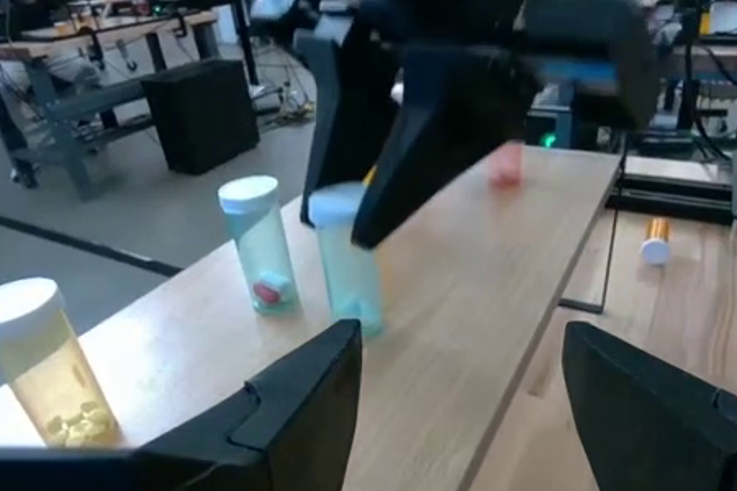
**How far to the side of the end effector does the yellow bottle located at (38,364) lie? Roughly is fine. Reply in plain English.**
The lateral offset of the yellow bottle located at (38,364) from the gripper fingertips is 13 centimeters to the left.

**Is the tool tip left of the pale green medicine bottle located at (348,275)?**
nope

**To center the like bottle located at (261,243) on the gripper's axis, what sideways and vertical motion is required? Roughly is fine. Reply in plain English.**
The in-plane displacement from the gripper axis to the like bottle located at (261,243) amounts to 9 centimeters to the left and 2 centimeters down.

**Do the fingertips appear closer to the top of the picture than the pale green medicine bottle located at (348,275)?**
Nope.

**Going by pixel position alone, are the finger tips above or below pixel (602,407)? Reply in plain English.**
In the frame, the finger tips are above pixel (602,407).

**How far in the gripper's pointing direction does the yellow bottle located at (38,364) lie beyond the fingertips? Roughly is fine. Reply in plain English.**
The axial distance from the jaws to the yellow bottle located at (38,364) is 5 centimeters.

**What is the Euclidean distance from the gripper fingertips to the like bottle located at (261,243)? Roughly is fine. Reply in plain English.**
Distance from the claw tips to the like bottle located at (261,243) is estimated at 16 centimeters.

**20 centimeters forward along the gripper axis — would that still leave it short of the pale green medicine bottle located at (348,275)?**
nope

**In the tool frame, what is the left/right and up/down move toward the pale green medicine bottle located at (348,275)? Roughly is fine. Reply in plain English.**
To center the pale green medicine bottle located at (348,275) on the tool axis, the gripper moves 4 centimeters to the left and 3 centimeters down.

